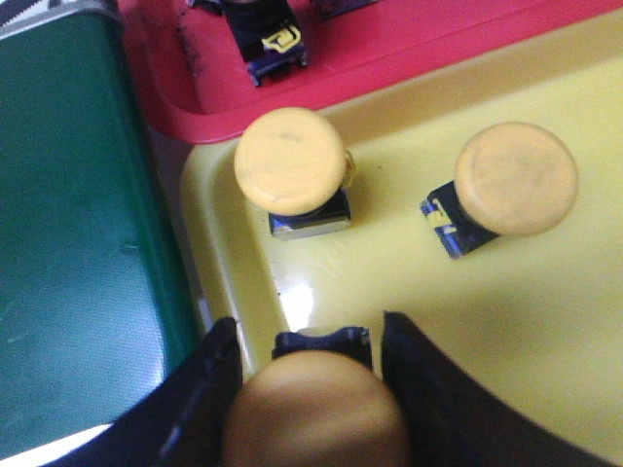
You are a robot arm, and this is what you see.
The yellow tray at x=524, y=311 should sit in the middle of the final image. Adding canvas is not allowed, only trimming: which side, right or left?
Left.

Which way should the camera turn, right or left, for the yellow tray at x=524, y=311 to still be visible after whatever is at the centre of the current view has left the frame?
Right.

